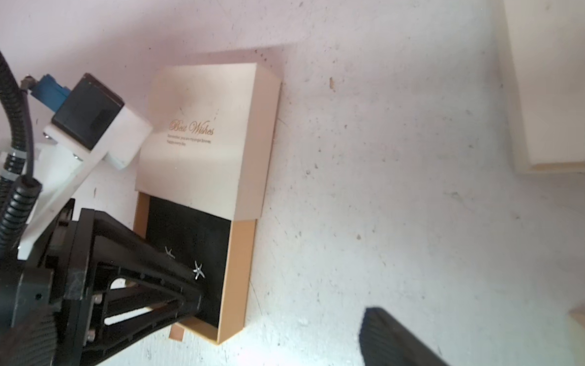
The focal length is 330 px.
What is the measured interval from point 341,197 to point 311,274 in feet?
0.158

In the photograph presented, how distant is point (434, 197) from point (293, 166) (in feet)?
0.263

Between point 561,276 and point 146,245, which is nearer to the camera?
point 561,276

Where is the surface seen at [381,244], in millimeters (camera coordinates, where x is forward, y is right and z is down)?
(210, 46, 31)

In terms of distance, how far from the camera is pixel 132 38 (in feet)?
1.004

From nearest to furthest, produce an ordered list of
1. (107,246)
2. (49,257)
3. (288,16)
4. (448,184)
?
1. (49,257)
2. (107,246)
3. (448,184)
4. (288,16)

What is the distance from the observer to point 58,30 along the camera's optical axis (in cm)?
36.2

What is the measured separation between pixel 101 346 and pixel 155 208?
0.337 ft

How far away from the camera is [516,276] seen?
0.622 feet

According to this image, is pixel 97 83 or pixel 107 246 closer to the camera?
pixel 97 83

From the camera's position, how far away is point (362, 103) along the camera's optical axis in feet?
0.720

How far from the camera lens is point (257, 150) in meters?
0.224

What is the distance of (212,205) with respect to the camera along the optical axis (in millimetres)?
213

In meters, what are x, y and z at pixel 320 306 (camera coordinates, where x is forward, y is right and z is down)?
(0.219, 0.013, 0.067)

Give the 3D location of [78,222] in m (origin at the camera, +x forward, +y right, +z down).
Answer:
(0.181, -0.129, 0.024)

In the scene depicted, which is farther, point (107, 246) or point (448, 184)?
point (448, 184)

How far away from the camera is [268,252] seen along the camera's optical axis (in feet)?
0.767

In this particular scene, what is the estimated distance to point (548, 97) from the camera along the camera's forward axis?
0.521ft

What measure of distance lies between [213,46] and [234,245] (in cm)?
15.6

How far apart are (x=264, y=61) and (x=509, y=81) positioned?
5.70 inches

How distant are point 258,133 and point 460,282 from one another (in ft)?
0.424

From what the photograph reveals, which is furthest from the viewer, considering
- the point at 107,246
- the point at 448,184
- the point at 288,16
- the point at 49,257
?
the point at 288,16

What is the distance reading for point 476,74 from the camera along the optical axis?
0.199 metres
